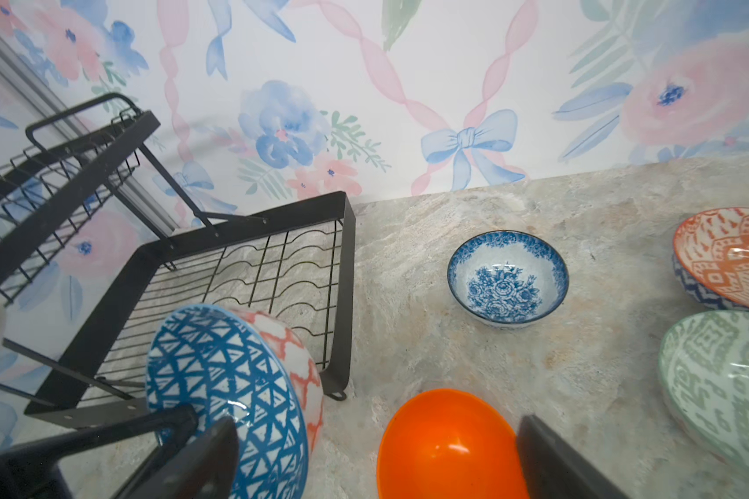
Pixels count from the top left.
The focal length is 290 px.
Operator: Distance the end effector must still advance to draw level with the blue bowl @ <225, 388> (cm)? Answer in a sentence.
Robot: The fingertips would draw level with the blue bowl @ <225, 388> after a forward move of 8.2 centimeters.
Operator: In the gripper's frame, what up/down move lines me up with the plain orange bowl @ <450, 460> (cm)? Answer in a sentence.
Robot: The up/down move of the end effector in its own frame that lines it up with the plain orange bowl @ <450, 460> is 17.5 centimeters down.
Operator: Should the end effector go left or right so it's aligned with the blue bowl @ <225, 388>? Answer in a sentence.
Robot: Aligning the TCP with the blue bowl @ <225, 388> requires a shift to the left.
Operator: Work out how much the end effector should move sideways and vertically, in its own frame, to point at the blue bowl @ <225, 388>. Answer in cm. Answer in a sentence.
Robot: The sideways and vertical offset from the gripper's axis to the blue bowl @ <225, 388> is 10.0 centimeters left and 7.1 centimeters down.
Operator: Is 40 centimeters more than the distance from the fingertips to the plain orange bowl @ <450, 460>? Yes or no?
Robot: yes
